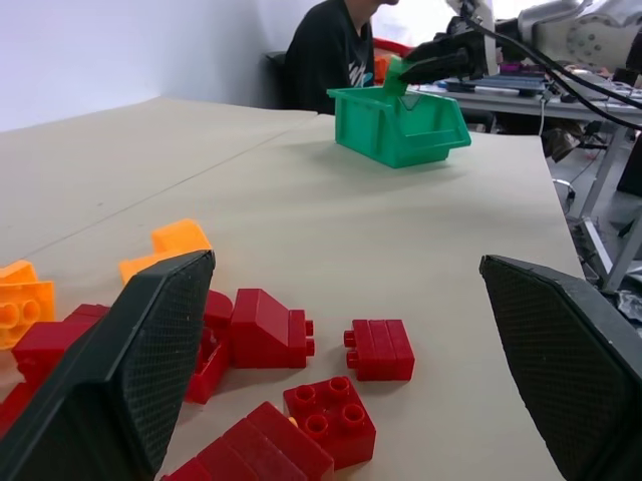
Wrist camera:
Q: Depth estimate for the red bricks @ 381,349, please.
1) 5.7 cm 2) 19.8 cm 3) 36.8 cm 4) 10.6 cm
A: 2
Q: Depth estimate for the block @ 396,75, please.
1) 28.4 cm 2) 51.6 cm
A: 2
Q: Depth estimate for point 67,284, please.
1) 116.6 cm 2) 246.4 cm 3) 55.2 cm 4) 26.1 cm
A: 4
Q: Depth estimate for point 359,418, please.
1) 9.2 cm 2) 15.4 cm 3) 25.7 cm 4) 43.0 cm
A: 2
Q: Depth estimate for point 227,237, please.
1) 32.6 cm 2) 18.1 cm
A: 1
